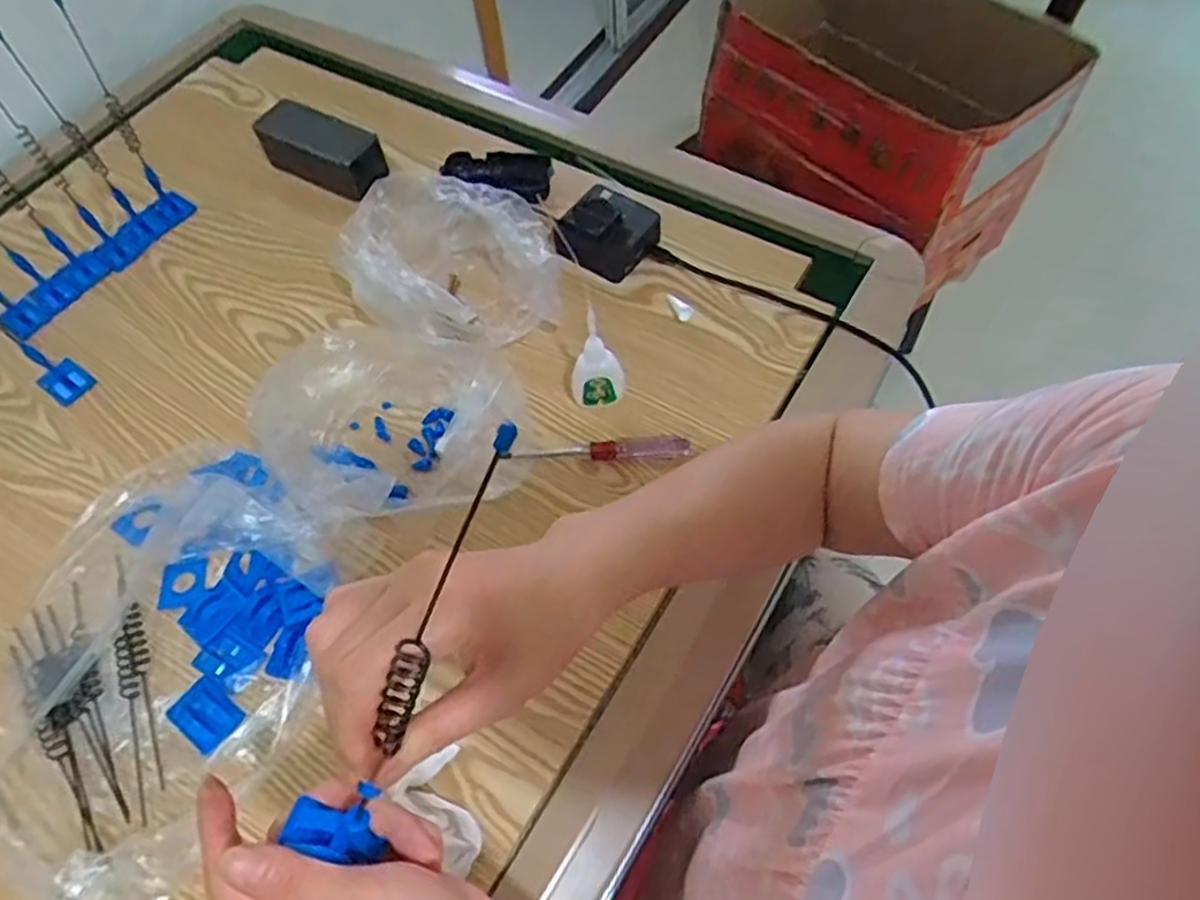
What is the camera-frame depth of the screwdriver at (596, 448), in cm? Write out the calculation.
Opposite edges: (502, 455), (692, 448)
Actual span parallel to the image plane ≈ 15.1 cm
Span in the image = √((692 − 502)² + (455 − 448)²) = 190 px
Focal length ≈ 770 px
Distance from the camera = focal length × actual span / span in the image = 770 × 15.1 / 190 = 61.2 cm
